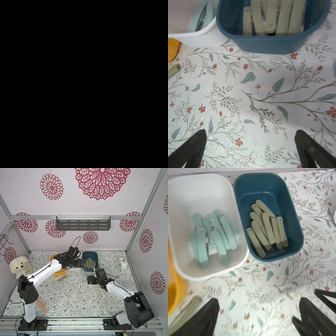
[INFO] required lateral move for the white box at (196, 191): left
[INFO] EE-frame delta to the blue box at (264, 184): right 1.0 centimetres; up 11.7 centimetres; forward 30.4 centimetres
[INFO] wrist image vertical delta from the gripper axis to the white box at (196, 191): up 9.6 centimetres
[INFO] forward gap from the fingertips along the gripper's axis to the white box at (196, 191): 24.5 centimetres
